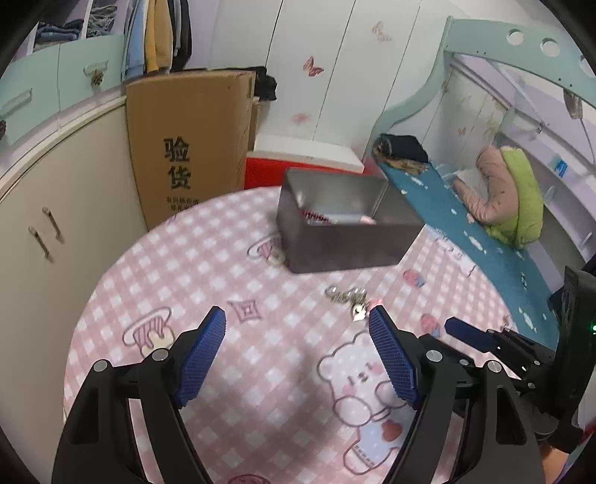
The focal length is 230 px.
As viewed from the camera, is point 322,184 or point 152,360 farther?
point 322,184

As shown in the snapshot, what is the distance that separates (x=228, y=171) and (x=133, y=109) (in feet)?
1.518

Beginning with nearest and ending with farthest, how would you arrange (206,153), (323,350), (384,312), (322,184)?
(384,312), (323,350), (322,184), (206,153)

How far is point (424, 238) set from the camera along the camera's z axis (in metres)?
0.326

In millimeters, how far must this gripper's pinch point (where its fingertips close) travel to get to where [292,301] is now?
82

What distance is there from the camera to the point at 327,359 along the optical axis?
0.178 m

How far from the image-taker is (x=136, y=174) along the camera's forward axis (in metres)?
0.740

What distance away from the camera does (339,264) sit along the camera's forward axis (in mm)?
238

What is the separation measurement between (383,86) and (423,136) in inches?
19.54

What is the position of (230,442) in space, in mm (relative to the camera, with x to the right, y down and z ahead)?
(-49, 137, 115)

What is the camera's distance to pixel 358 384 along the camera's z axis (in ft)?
0.540

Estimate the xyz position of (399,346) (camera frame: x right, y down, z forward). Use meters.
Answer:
(0.039, 0.038, 0.079)

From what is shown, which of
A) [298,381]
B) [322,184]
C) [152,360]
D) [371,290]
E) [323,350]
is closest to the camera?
[152,360]

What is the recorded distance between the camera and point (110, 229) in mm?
653

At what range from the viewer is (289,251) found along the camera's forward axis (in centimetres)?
23.4

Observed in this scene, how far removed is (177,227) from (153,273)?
0.068m

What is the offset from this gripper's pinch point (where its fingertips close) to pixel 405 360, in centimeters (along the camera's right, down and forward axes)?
(3.9, 0.6, -5.9)

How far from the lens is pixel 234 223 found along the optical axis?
0.268 meters

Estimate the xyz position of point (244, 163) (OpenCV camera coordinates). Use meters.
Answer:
(-0.257, -0.405, 1.012)

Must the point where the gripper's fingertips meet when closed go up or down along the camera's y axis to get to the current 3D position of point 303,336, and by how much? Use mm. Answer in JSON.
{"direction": "down", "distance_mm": 39}

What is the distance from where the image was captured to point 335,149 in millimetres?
1379

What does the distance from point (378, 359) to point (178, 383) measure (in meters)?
0.176

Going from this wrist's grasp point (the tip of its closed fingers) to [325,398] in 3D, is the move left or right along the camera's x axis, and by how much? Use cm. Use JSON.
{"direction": "right", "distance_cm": 2.1}

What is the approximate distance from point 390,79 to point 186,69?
1250 millimetres

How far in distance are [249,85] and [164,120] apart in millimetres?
340

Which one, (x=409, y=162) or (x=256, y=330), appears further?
(x=409, y=162)
